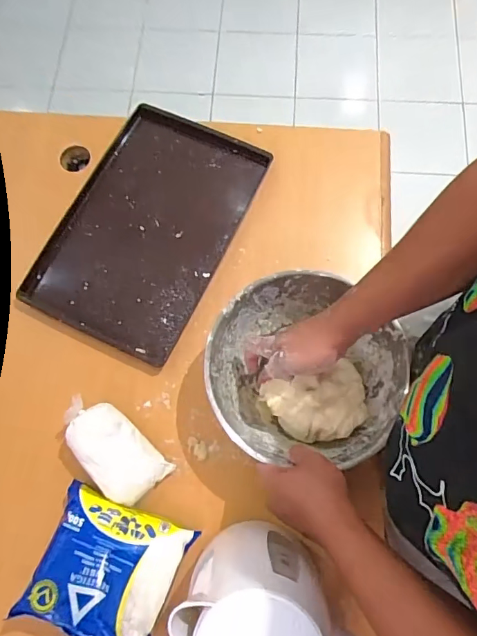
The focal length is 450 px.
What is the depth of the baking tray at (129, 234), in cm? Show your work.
Endpoints: (200, 123), (87, 334)
Physical span ≈ 36.0 cm
Span in the image = √((200 - 87)² + (334 - 123)²) = 239 px
Depth = focal length · physical span / span in the image = 450 · 36.0 / 239 = 67.8 cm
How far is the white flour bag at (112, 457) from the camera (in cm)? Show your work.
Endpoints: (71, 399), (157, 484)
Physical span ≈ 15.4 cm
Span in the image = √((157 - 71)² + (484 - 399)²) = 121 px
Depth = focal length · physical span / span in the image = 450 · 15.4 / 121 = 57.3 cm
